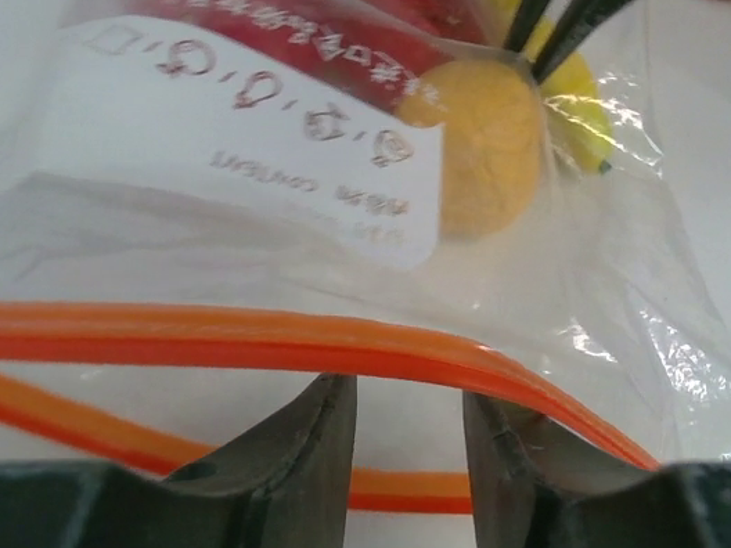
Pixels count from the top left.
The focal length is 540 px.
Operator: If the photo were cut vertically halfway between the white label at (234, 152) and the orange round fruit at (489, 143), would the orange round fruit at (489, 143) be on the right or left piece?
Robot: right
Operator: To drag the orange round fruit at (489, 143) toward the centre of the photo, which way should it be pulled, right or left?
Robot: left
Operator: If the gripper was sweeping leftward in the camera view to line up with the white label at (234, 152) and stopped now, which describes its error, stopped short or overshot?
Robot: stopped short
